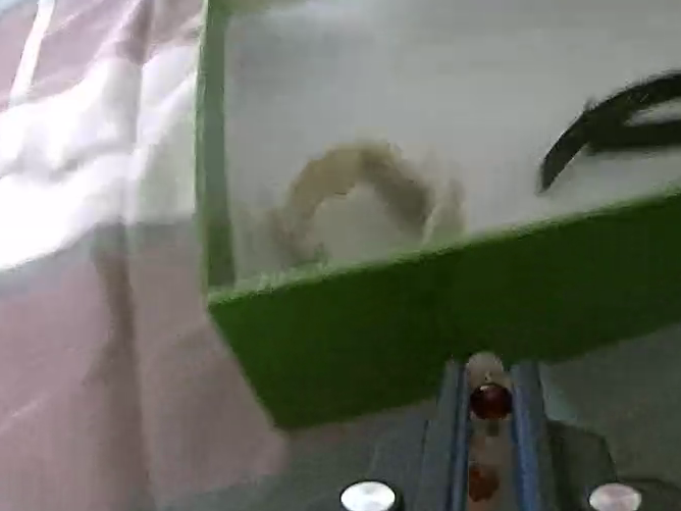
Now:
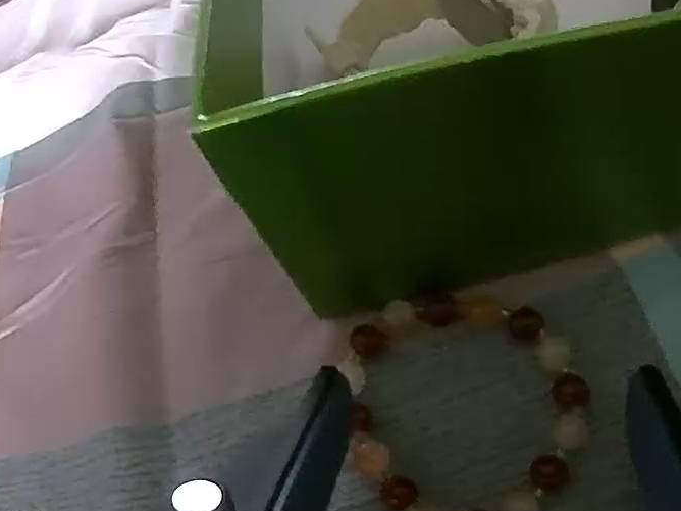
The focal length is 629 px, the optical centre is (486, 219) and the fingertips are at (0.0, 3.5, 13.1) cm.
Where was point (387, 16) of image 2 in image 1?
[325, 183]
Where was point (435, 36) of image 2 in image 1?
[363, 201]
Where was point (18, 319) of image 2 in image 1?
[13, 418]
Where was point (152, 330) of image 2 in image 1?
[135, 433]
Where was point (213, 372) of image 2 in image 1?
[190, 468]
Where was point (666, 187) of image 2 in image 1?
[545, 334]
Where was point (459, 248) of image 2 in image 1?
[387, 383]
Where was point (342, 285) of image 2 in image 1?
[297, 406]
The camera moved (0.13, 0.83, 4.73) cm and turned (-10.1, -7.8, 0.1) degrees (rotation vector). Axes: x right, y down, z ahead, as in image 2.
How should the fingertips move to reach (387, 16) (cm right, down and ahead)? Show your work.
Same point in image 1: (325, 183)
Lens distortion: too large to triangulate
Estimated depth ≈ 17.8 cm
Right of the camera ≈ -2.9 cm
Down from the camera ≈ -6.0 cm
Offset = (right, down, depth) - fingertips = (-2.9, -6.0, 17.8) - (0.0, 3.5, 13.1) = (-2.9, -9.5, 4.7) cm
Between the fingers? no
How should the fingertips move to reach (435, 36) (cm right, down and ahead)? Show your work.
Same point in image 1: (363, 201)
Lens distortion: too large to triangulate
Estimated depth ≈ 18.7 cm
Right of the camera ≈ -1.6 cm
Down from the camera ≈ -5.6 cm
Offset = (right, down, depth) - fingertips = (-1.6, -5.6, 18.7) - (0.0, 3.5, 13.1) = (-1.6, -9.1, 5.6) cm
Between the fingers? no
